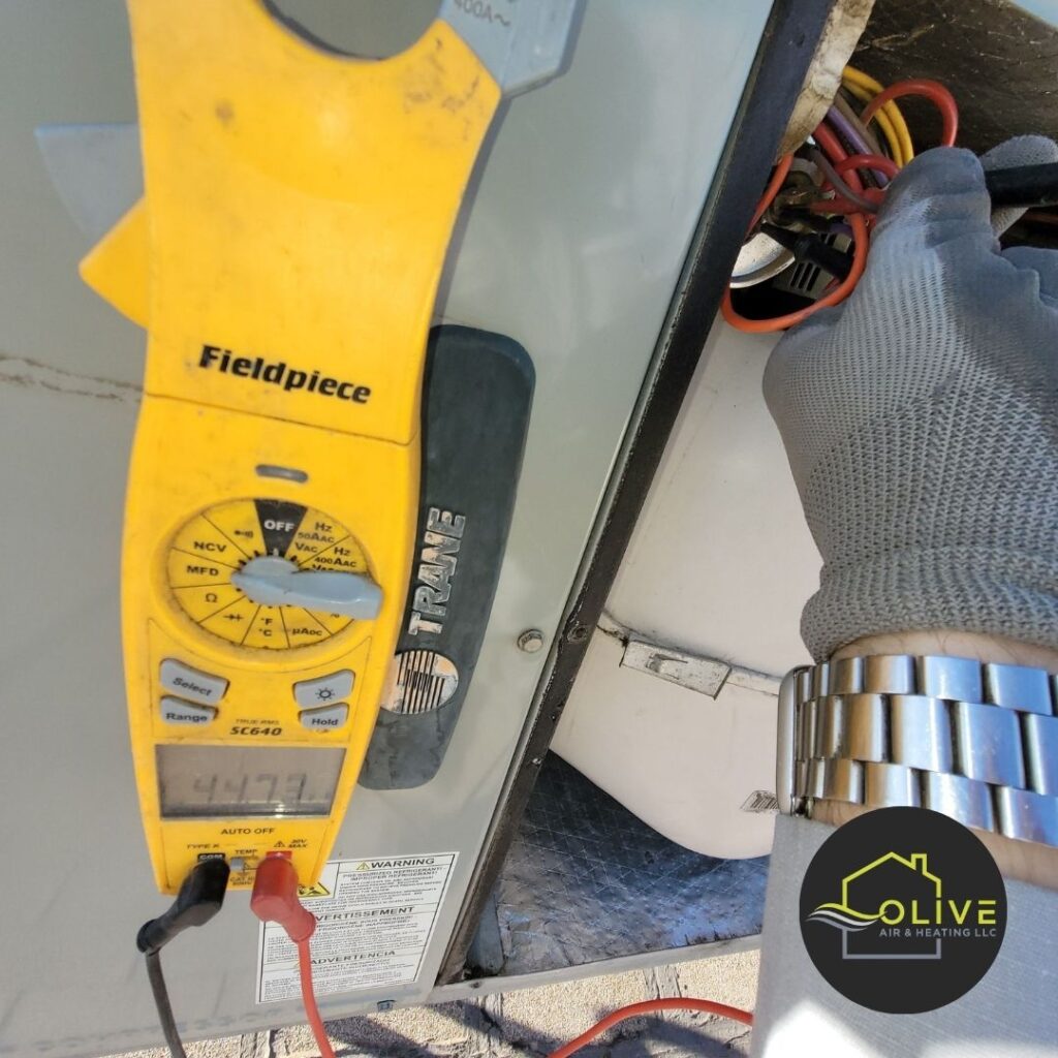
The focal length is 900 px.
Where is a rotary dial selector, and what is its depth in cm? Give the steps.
Position in the image: (271, 573)
Opposite edges: (167, 559), (381, 592)
Span in the image = √((381 − 167)² + (592 − 559)²) = 217 px
Actual span ≈ 5.4 cm
Distance = focal length × actual span / span in the image = 900 × 5.4 / 217 = 22.4 cm
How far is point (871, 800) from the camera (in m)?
0.229
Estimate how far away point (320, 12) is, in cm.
19.9
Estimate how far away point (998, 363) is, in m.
0.232
